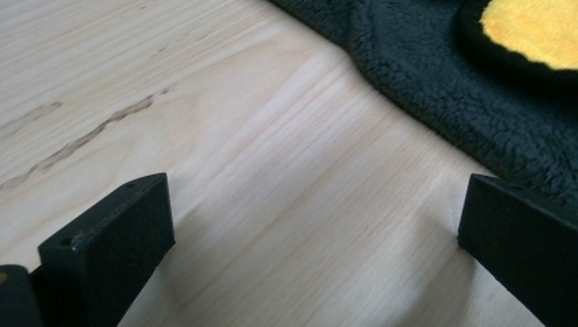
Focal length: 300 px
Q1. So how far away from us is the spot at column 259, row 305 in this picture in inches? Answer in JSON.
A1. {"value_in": 3.5}

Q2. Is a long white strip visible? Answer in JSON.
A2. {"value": false}

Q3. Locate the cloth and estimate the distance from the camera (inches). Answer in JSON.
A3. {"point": [436, 75], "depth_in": 4.6}

